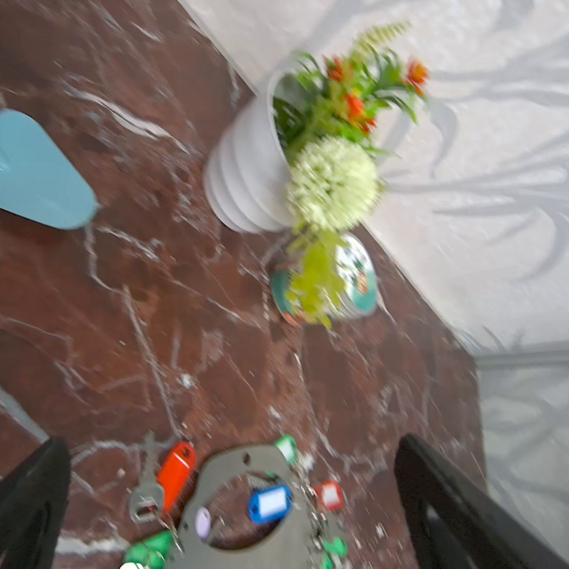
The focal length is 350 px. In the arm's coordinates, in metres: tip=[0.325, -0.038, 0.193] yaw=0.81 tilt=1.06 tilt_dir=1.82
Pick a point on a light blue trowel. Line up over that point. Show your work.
Light blue trowel: at (4, 163)
Spot straight below the gripper: (27, 428)
Offset right in the picture ≈ -0.045 m
Offset up in the picture ≈ 0.155 m
Picture right, in the arm's axes = (cos(yaw), sin(yaw)) = (cos(0.81), sin(0.81)) = (0.689, 0.724)
Picture up, in the arm's axes = (-sin(yaw), cos(yaw)) = (-0.724, 0.689)
Move = offset right · picture right + offset up · picture up = -0.045 · (0.689, 0.724) + 0.155 · (-0.724, 0.689) = (-0.143, 0.074) m
Target = tip + move = (0.325, -0.038) + (-0.143, 0.074) = (0.182, 0.036) m
Length of the move = √((-0.143)² + 0.074²) = 0.161 m
Lined up to begin with (within 0.02 m)? 0.161 ≥ 0.02, so no
